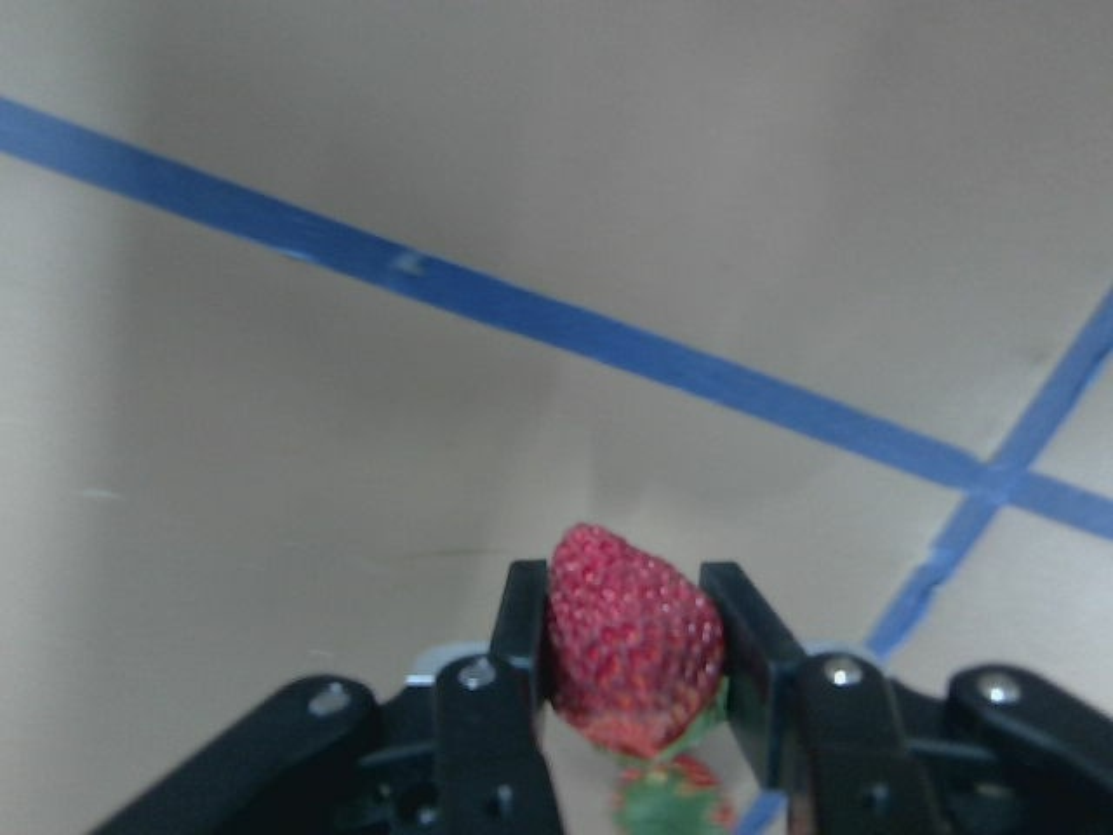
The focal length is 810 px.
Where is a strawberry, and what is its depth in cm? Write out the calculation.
Position in the image: (635, 635)
Opposite edges: (635, 548), (635, 755)
Span in pixels = 755 - 548 = 207 px
Real span ≈ 3.3 cm
Distance from the camera = focal length * real span / span in pixels = 810 * 3.3 / 207 = 12.9 cm
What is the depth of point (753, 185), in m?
0.16
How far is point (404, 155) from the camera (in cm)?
15.3
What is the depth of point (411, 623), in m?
0.20
